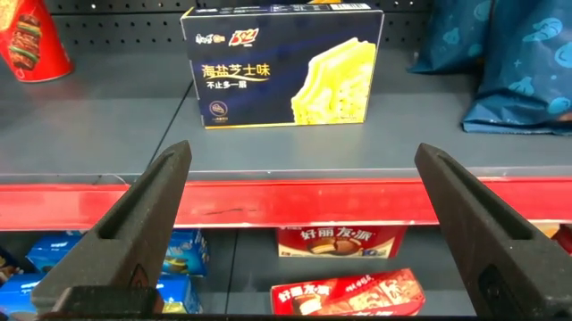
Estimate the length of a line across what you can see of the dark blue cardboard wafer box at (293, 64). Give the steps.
Actual size ≈ 16.7 cm
Endpoints: (191, 68), (374, 61)
Apparent size = √((374 − 191)² + (68 − 61)²) = 183 px
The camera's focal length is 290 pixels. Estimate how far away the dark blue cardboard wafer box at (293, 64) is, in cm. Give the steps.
Distance from the camera = focal length × actual size ÷ apparent size = 290 × 16.7 ÷ 183 = 26.5 cm
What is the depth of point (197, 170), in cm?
24.9
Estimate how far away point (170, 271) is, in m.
0.599
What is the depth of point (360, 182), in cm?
24.1
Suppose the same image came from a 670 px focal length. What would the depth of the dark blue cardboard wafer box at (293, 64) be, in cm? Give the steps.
Distance from the camera = focal length × actual size ÷ apparent size = 670 × 16.7 ÷ 183 = 61.1 cm
